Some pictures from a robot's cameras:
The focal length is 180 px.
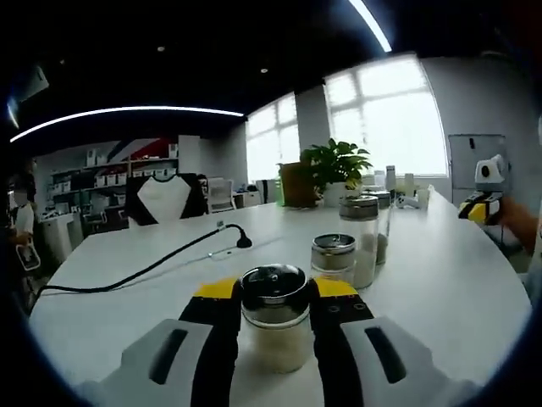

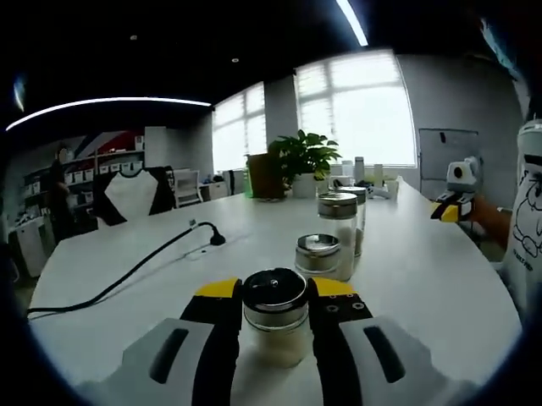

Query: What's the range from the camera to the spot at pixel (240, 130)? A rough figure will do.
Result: 3.5m
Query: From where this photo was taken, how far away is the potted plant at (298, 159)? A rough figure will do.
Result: 0.9m
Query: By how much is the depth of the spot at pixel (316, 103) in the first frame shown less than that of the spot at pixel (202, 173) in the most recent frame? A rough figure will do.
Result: 1.7m
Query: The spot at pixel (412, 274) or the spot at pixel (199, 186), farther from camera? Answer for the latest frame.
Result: the spot at pixel (199, 186)
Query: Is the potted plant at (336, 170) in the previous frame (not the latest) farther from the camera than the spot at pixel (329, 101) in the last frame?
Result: no
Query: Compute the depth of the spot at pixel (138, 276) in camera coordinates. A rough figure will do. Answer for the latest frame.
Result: 0.2m
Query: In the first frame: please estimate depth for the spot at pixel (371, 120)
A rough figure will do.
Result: 2.1m
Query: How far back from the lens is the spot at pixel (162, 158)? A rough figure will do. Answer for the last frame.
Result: 4.1m
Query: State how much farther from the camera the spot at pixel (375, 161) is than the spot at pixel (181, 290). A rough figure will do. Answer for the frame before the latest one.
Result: 2.0m
